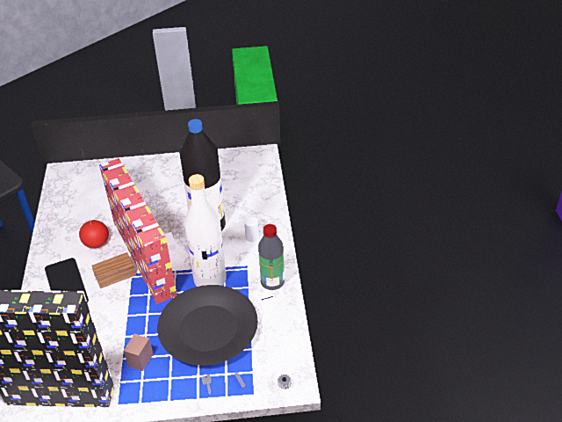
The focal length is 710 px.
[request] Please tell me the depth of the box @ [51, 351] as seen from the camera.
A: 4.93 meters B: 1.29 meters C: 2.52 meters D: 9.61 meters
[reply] B
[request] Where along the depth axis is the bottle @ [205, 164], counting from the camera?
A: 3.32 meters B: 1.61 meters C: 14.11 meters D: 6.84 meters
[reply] B
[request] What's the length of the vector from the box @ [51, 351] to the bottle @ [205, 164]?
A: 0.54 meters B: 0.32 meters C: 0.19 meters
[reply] A
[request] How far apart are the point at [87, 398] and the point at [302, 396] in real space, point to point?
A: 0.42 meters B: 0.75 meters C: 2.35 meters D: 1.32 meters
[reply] A
